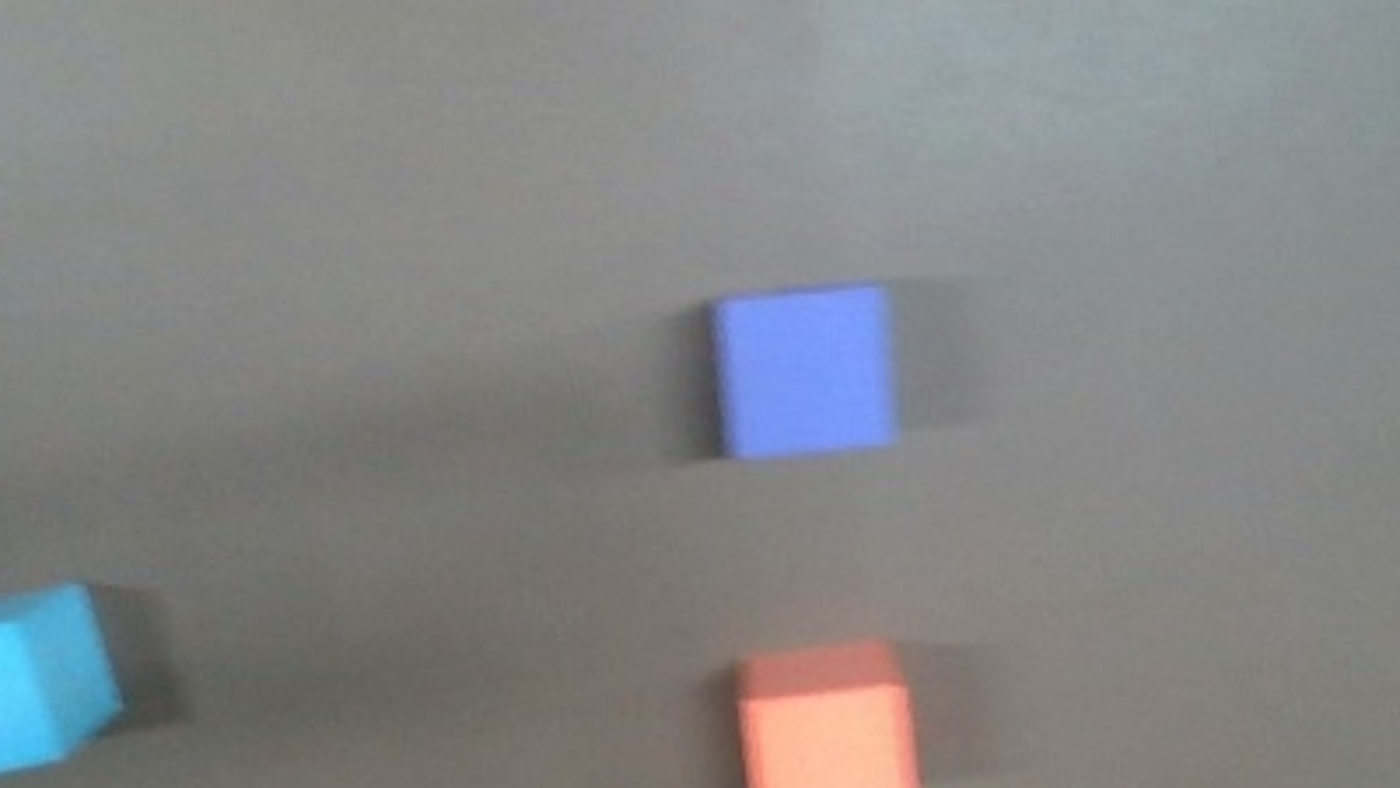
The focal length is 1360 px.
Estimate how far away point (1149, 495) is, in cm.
57.9
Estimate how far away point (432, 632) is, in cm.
60.2
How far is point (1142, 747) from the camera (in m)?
0.606
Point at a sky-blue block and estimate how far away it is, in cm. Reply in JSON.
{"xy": [5, 684], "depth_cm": 54.5}
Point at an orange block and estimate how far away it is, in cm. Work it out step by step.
Location: (824, 709)
Edge pixels: (747, 748), (911, 731)
Size in the image = √((911 - 747)² + (748 - 731)²) = 165 px
Physical size ≈ 6.6 cm
Distance = focal length × physical size / size in the image = 1360 × 6.6 / 165 = 54.4 cm
